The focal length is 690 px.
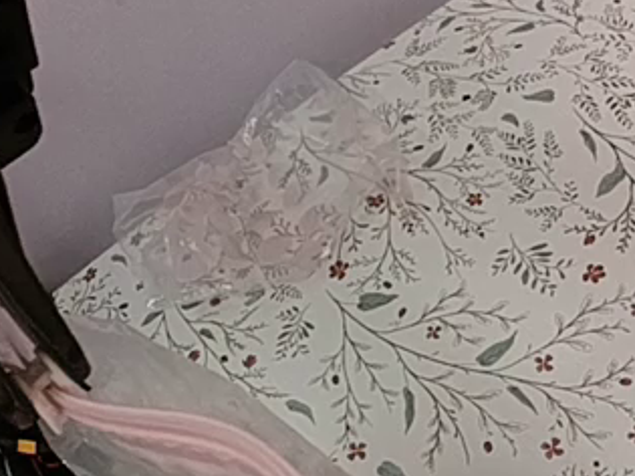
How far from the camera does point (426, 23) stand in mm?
758

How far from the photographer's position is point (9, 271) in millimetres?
119

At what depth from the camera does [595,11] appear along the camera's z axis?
2.158ft

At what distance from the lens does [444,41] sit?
0.724m

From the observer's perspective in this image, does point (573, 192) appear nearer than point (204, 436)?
No

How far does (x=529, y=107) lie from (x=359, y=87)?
0.649ft

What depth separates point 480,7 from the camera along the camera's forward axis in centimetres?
73.9

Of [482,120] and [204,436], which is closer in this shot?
[204,436]

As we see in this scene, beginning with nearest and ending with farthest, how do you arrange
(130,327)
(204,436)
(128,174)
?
(204,436) < (130,327) < (128,174)

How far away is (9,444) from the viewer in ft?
1.766

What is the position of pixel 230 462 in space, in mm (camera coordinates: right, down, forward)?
(-13, 34, 101)

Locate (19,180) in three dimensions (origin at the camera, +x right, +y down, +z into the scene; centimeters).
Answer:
(-31.4, -5.8, 67.6)

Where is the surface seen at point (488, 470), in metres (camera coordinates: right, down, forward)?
(0.107, 0.147, 0.408)

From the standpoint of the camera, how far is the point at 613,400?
402 mm

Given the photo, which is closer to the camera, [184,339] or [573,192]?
[573,192]

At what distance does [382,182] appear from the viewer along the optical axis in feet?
2.019

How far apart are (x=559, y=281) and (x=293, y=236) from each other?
24.2 cm

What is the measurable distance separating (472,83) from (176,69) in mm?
310

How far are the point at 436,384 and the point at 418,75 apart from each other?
35.8 cm

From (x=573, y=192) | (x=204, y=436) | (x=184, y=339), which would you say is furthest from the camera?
(x=184, y=339)

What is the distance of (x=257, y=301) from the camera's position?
0.584 metres

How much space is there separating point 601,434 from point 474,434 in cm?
8.3

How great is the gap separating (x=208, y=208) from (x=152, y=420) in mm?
591
